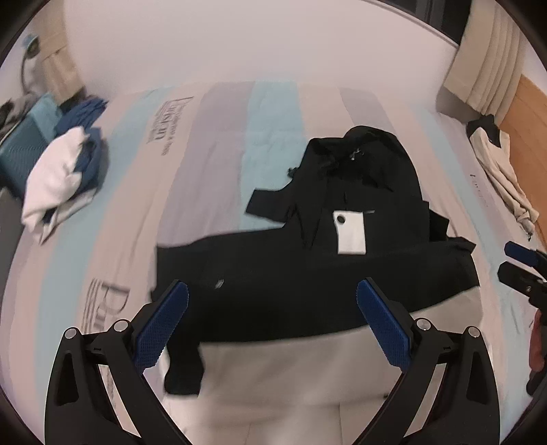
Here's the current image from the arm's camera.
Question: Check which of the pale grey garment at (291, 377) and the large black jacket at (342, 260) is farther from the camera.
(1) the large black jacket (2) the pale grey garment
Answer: 1

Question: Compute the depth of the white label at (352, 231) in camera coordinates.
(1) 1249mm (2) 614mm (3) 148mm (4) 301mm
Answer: 4

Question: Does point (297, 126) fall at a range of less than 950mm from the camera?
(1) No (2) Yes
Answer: 2

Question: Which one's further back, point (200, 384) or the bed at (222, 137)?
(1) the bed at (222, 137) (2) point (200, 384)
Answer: 1

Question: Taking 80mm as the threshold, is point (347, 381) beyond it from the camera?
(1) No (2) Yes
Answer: 2

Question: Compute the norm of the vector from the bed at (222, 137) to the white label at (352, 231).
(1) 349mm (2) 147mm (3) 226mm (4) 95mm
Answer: 1

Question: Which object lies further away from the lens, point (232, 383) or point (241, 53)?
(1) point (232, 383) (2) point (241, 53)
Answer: 2

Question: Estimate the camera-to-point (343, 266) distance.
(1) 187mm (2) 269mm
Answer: 2

